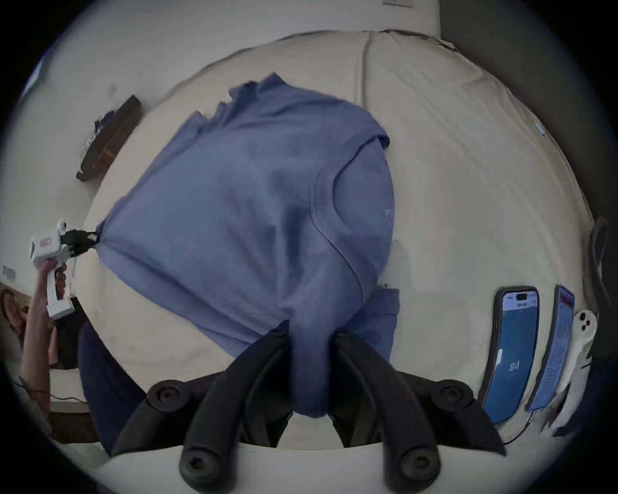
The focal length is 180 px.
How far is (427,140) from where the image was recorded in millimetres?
165

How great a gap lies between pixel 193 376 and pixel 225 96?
56.0cm

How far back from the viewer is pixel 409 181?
0.157m

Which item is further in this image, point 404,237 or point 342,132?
point 342,132

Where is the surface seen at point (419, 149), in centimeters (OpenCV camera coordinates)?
(12.5, -11.1, 16.3)

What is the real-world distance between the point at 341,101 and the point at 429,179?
0.548 feet

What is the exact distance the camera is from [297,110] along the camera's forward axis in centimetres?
21.3

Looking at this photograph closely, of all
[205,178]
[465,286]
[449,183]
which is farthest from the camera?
[205,178]

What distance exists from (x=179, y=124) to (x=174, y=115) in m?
0.180

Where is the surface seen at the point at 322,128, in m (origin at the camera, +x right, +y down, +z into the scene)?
(0.016, -0.144, 0.192)

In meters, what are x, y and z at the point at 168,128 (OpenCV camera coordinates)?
(-0.414, -0.353, 0.358)

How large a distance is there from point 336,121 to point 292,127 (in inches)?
2.22

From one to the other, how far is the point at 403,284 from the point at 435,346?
0.064 metres

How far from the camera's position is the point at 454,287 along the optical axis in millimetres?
122

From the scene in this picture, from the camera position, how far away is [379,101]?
0.200 meters

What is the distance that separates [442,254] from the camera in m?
0.132

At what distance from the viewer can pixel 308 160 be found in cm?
18.1

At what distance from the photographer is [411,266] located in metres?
0.139

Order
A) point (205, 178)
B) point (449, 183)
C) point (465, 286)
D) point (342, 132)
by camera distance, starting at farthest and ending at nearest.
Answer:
point (205, 178)
point (342, 132)
point (449, 183)
point (465, 286)

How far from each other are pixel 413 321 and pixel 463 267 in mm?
66

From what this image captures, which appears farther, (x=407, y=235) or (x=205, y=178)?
(x=205, y=178)

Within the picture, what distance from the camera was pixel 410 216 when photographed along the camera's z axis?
14.9 centimetres
